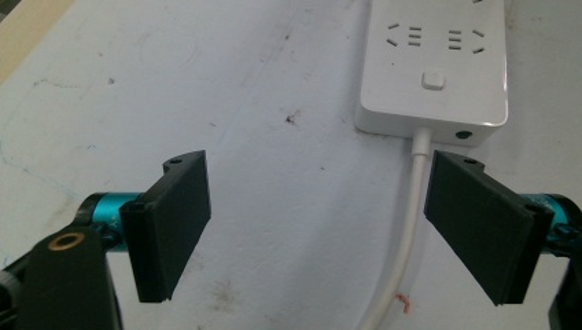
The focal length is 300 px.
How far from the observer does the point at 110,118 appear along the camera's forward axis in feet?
0.76

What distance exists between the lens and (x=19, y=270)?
6.5cm

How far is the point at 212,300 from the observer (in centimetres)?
18.1

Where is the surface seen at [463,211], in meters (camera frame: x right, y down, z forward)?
(0.052, 0.014, 0.089)

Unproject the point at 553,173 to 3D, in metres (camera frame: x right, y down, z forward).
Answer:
(0.167, 0.006, 0.188)

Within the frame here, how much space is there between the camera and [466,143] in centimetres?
19.2

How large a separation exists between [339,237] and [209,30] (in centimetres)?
19.9

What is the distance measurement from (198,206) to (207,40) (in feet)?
0.64

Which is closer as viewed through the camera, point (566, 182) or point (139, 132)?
point (566, 182)

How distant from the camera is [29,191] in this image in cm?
21.8

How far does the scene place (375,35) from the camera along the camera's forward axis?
199 mm

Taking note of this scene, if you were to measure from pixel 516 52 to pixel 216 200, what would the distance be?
0.24 metres

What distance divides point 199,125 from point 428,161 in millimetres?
164

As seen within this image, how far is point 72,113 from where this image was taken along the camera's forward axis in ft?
0.78

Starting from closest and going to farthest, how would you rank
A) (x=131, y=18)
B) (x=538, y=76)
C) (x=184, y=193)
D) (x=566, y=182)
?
(x=184, y=193) < (x=566, y=182) < (x=538, y=76) < (x=131, y=18)

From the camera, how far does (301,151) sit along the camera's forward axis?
0.21 m

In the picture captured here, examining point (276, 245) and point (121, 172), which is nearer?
point (276, 245)

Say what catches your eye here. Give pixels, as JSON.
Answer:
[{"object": "cord", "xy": [408, 233]}]
